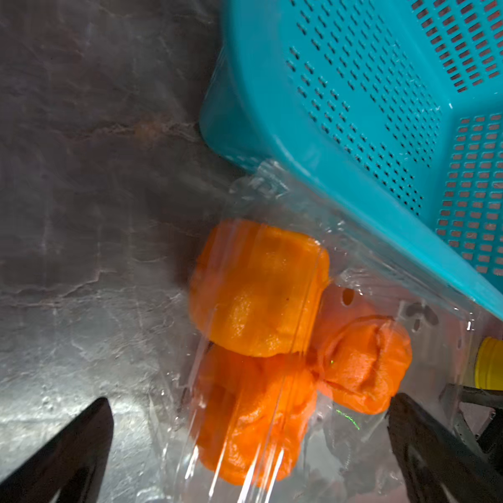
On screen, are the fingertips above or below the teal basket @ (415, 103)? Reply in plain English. In the camera image, the fingertips are below the teal basket @ (415, 103).
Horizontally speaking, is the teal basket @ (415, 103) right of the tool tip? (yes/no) yes
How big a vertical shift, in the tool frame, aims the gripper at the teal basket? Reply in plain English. Approximately 3.2 in up.
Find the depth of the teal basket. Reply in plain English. 11.3 in or so.
